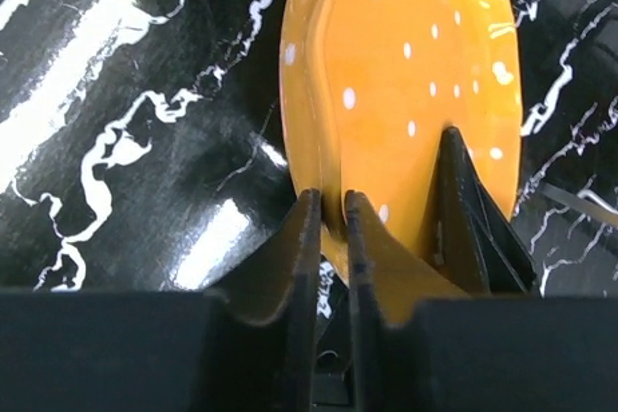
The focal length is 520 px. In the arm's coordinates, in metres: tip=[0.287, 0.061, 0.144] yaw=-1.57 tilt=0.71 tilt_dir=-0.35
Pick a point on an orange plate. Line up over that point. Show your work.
Orange plate: pixel (400, 46)
Going straight down, the gripper lands at: (337, 202)
Offset right in the picture ≈ 0.031 m
Offset up in the picture ≈ 0.043 m
Picture right, in the arm's axes = (cos(yaw), sin(yaw)) = (cos(-1.57), sin(-1.57)) = (0.001, -1.000)
Picture up, in the arm's axes = (-sin(yaw), cos(yaw)) = (1.000, 0.001)
Move = offset right · picture right + offset up · picture up = 0.031 · (0.001, -1.000) + 0.043 · (1.000, 0.001) = (0.043, -0.031) m
New position = tip + move = (0.287, 0.061) + (0.043, -0.031) = (0.330, 0.030) m
Length of the move = √(0.043² + (-0.031)²) = 0.053 m
Lined up before the move (within 0.02 m)? 0.053 ≥ 0.02, so no
